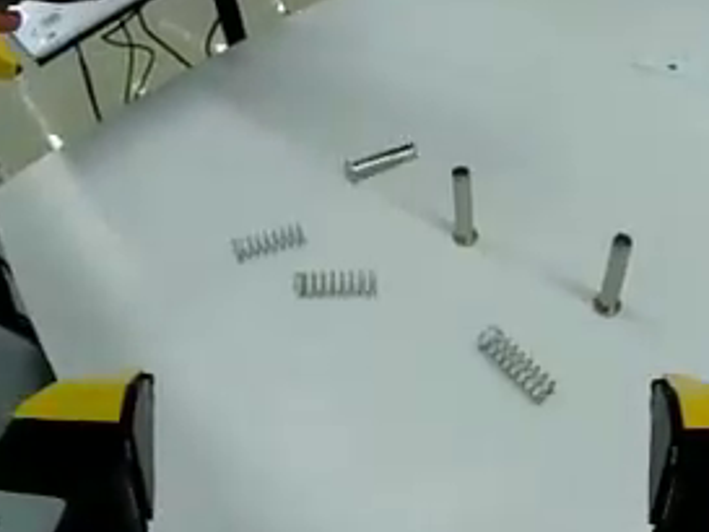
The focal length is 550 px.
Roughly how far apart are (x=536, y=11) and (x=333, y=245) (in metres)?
0.43

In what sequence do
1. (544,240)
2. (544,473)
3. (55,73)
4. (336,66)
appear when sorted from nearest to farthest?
(544,473)
(544,240)
(336,66)
(55,73)

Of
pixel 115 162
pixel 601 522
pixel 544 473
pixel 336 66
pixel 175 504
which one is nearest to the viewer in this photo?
pixel 601 522

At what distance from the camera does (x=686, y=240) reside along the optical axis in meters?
0.32

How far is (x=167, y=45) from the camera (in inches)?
104.91

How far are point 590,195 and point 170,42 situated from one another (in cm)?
288.9

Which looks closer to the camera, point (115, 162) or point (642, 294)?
point (642, 294)

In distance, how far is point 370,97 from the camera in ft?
1.67

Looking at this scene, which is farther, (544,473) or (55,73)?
(55,73)

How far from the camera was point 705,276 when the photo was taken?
300mm

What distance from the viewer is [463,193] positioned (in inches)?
13.07

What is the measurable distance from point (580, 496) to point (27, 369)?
0.36m

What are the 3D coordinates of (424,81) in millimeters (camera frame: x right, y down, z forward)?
(69, -180, 515)

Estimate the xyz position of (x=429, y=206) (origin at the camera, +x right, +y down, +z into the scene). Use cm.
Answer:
(5.5, -4.3, 39.5)

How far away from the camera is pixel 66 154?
54.1 centimetres

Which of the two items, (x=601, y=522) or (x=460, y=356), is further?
(x=460, y=356)

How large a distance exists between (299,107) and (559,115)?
24.8 cm

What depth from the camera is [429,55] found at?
548mm

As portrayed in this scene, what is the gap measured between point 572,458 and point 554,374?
0.05 metres

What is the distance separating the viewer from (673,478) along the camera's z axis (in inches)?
3.15

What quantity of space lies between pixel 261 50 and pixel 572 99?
1.247 ft

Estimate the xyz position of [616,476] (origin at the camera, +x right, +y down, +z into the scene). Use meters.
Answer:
(0.125, 0.111, 0.238)

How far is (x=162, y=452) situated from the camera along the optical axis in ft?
0.96
